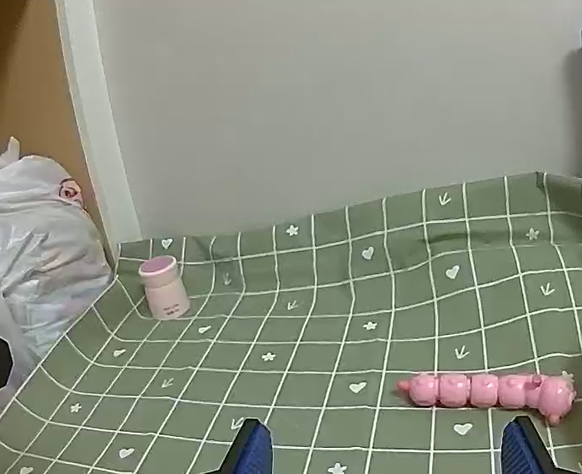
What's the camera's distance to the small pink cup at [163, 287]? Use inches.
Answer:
Around 24.9 inches
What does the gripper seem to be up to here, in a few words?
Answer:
Possibly picking up tabletop objects
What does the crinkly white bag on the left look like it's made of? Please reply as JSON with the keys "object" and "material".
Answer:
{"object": "white bag", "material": "thin plastic"}
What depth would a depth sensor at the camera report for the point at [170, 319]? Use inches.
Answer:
Around 25.3 inches
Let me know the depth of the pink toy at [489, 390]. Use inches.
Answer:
Around 15.4 inches
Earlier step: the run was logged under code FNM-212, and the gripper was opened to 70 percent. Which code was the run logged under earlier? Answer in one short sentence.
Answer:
The run was logged under code FNM-212.
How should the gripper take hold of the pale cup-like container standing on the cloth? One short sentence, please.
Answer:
Grip it gently around its sides and keep it upright so it doesn't tip over.
